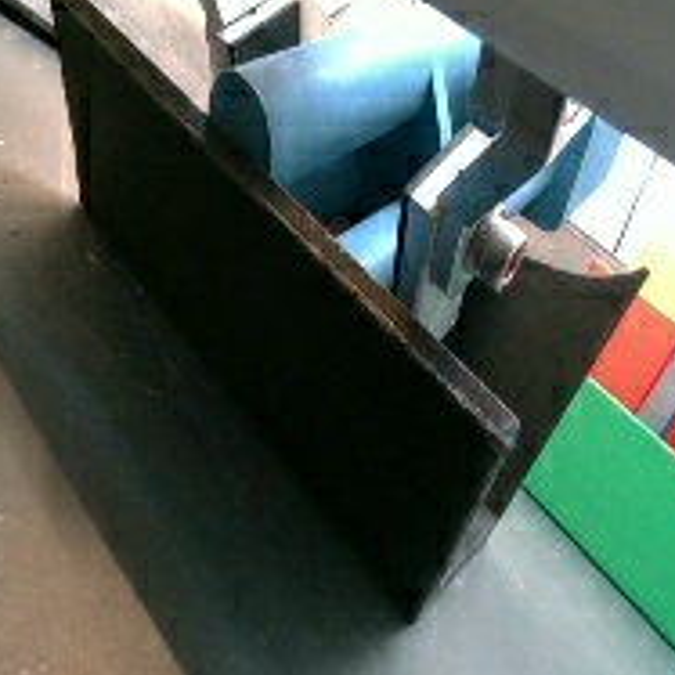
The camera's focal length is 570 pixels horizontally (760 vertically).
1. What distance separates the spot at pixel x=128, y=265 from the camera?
13.9 cm
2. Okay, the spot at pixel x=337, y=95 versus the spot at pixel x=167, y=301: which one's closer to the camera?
the spot at pixel x=337, y=95
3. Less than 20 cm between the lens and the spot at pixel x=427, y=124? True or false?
true
